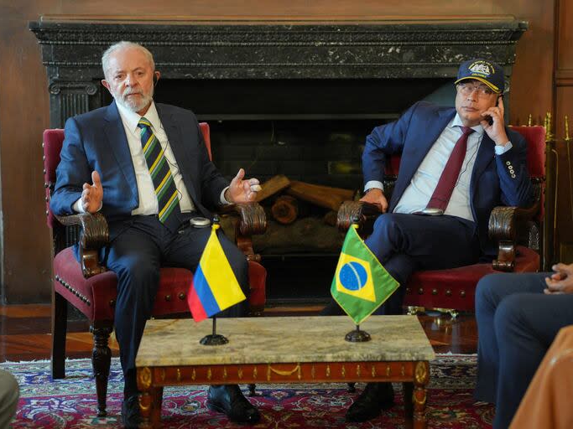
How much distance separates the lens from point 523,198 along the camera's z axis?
317 centimetres

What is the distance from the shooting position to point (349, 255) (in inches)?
93.1

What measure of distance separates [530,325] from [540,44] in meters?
2.56

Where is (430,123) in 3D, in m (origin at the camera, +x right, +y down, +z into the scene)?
(0.58, -0.36, 3.44)

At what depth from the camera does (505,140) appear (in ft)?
10.5

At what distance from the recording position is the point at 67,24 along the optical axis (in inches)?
162

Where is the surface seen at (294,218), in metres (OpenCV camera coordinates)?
(0.04, 0.02, 5.05)

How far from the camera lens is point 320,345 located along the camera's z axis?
2.25 metres

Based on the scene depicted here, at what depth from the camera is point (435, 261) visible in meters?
3.08

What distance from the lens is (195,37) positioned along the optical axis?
4186 millimetres

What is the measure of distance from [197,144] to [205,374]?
137 centimetres

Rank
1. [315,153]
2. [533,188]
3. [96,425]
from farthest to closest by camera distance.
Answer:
[315,153] → [533,188] → [96,425]

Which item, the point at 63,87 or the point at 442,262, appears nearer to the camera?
the point at 442,262

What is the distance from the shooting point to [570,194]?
4566 millimetres

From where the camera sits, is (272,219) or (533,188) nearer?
(533,188)

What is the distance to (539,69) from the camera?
176 inches

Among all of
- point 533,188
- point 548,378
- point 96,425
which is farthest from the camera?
point 533,188

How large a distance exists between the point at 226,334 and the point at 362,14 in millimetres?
2459

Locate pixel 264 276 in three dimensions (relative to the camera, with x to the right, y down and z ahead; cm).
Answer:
(-8, 22, 308)

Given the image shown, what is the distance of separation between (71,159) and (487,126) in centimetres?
155

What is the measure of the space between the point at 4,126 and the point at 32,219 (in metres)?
0.49

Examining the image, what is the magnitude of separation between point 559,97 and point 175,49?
2.01 meters
